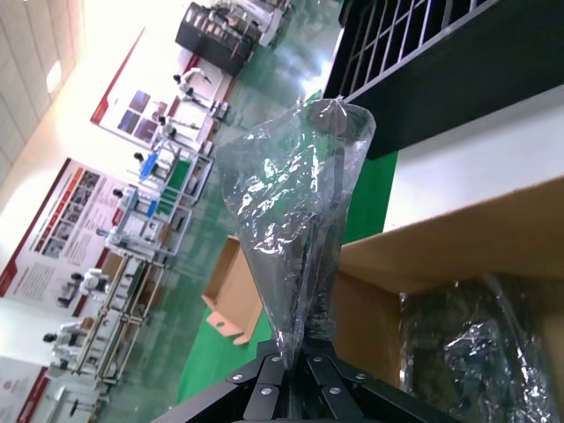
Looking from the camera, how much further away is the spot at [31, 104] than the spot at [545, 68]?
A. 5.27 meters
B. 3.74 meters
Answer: A
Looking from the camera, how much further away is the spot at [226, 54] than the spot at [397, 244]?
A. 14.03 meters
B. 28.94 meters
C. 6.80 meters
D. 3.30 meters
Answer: C
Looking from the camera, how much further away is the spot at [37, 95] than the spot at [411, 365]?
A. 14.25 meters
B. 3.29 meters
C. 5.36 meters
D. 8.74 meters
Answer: C
